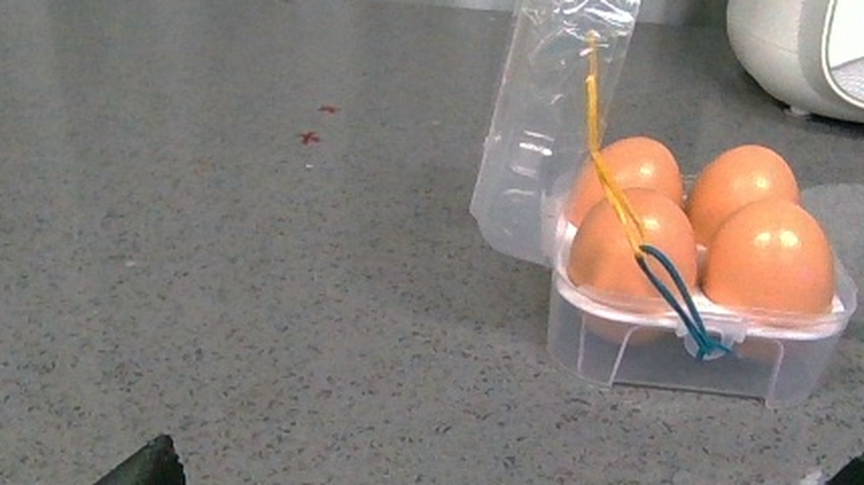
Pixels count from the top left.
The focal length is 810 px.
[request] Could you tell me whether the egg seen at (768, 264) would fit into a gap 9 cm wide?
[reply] yes
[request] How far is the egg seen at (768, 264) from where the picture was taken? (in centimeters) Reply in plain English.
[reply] 24.7 cm from the camera.
